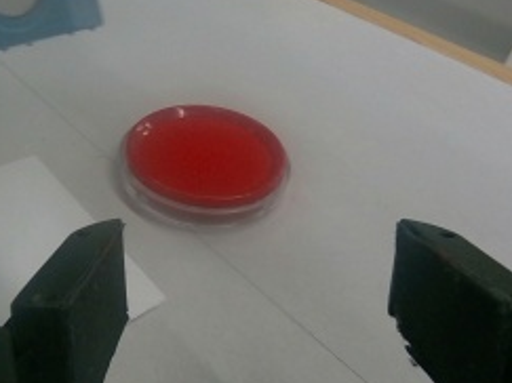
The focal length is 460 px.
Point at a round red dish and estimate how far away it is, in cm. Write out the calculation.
Position in the image: (205, 158)
Edges: (125, 159), (287, 159)
Size in the image = 287 − 125 = 162 px
Physical size ≈ 7.4 cm
Depth = focal length × physical size ÷ size in the image = 460 × 7.4 ÷ 162 = 21.0 cm
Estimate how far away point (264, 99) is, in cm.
28.5
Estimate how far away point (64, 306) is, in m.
0.068
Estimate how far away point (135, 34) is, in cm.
32.9
